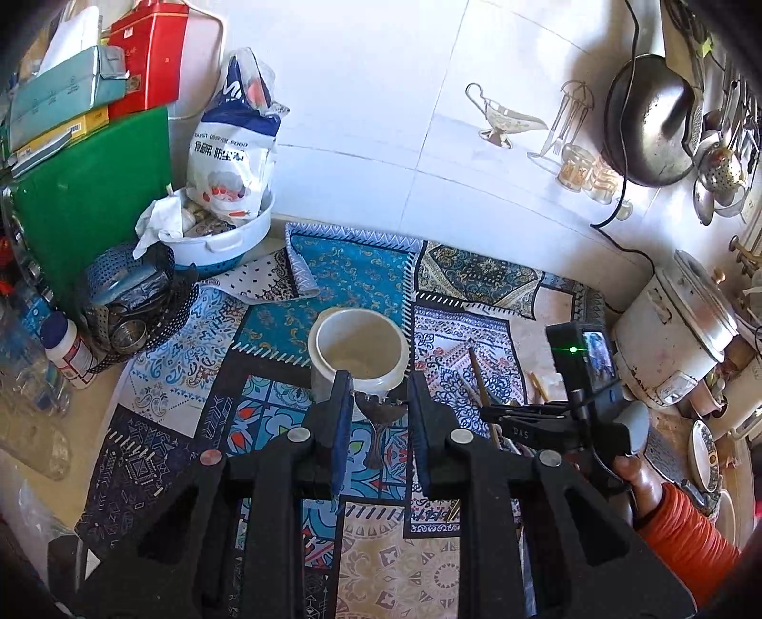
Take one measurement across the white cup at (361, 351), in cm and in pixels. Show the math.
Real size ≈ 9.0 cm
Edges: (309, 355), (408, 348)
Apparent size = √((408 − 309)² + (355 − 348)²) = 99 px
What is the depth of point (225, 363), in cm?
31.0
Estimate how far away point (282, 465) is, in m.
0.066
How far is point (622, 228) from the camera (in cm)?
40.2
